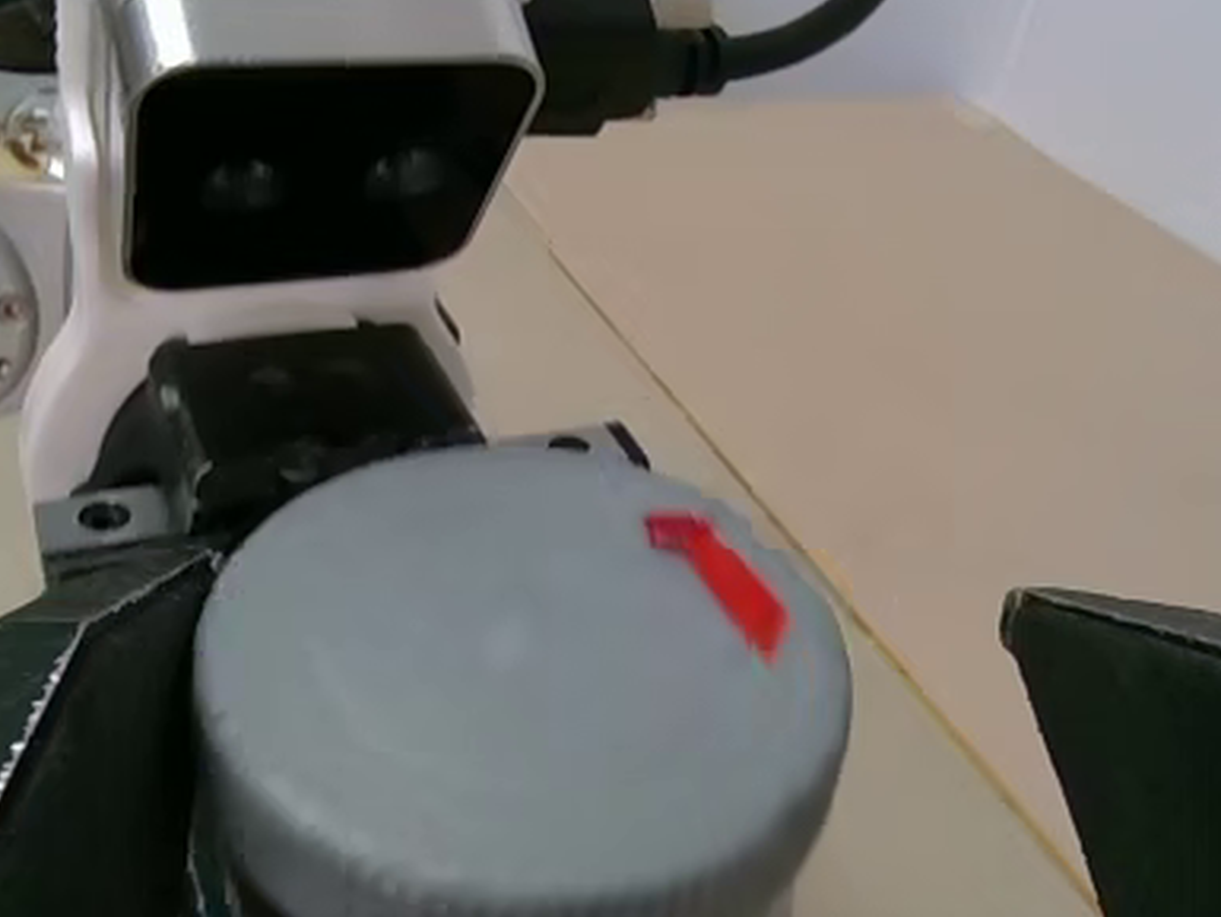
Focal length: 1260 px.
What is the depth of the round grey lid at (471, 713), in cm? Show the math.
Physical size ≈ 4.4 cm
Opposite edges: (198, 713), (848, 713)
Apparent size = 848 - 198 = 650 px
Depth = focal length × physical size / apparent size = 1260 × 4.4 / 650 = 8.5 cm
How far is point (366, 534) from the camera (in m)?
0.099
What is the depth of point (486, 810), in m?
0.077
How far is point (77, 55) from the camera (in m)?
0.131
